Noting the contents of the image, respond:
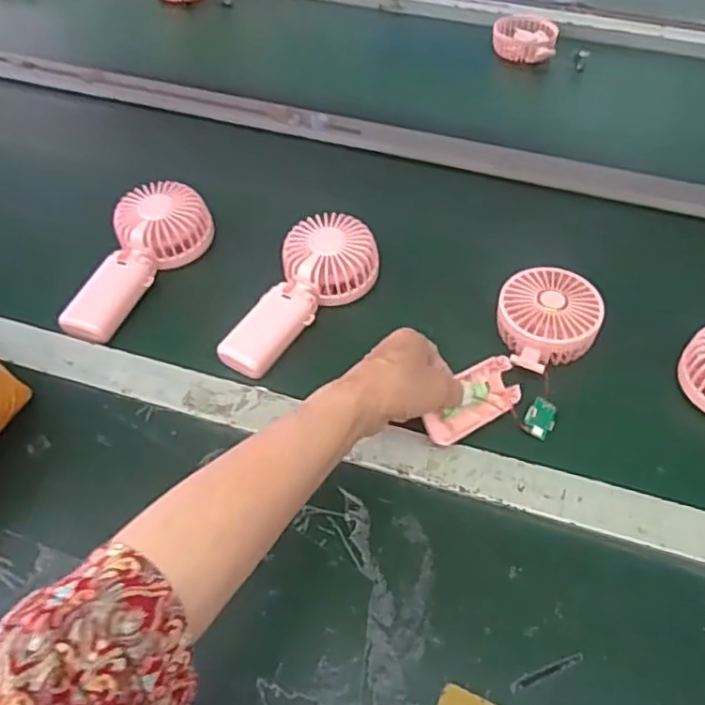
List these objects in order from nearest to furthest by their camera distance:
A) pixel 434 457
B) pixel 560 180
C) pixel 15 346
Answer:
1. pixel 434 457
2. pixel 15 346
3. pixel 560 180

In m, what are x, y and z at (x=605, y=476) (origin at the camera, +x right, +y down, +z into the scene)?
(0.200, 0.098, 0.486)

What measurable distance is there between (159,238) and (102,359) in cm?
13.2

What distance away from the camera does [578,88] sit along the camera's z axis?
92.3 cm

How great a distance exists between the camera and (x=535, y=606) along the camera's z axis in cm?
41.5

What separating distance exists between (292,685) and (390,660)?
0.203 ft

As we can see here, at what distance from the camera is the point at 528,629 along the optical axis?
0.407m

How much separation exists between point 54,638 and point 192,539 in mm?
64

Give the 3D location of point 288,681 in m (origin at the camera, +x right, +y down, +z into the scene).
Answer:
(-0.039, 0.205, 0.400)

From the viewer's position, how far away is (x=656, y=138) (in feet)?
2.979

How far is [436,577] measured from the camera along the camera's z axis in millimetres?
433

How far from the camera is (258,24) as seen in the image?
1091 millimetres

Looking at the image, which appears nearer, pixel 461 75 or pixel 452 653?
pixel 452 653

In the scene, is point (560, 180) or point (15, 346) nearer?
point (15, 346)

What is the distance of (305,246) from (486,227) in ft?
1.026

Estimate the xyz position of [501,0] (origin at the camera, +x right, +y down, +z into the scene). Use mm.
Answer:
(241, -561, 1020)

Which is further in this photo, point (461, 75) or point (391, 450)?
point (461, 75)

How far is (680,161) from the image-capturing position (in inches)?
35.64

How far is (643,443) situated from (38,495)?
468 mm

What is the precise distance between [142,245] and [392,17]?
0.629m

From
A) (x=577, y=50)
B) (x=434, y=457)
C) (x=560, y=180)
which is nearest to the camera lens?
(x=434, y=457)

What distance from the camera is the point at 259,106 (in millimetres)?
817

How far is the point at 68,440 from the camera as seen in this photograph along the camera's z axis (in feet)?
1.737
